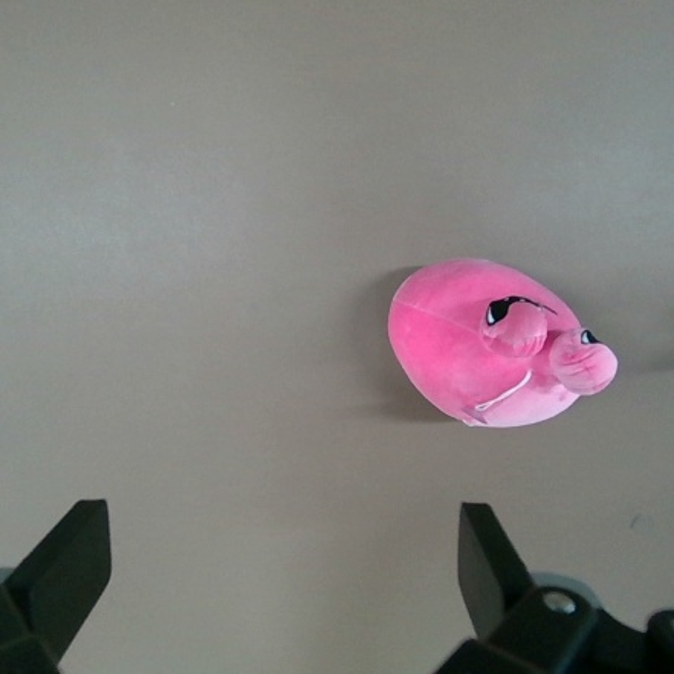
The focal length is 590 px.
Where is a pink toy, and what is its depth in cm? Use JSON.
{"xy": [488, 341], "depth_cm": 46.9}
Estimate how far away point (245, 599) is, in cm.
66.6
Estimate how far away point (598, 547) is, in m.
0.66
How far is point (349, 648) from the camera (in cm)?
67.3
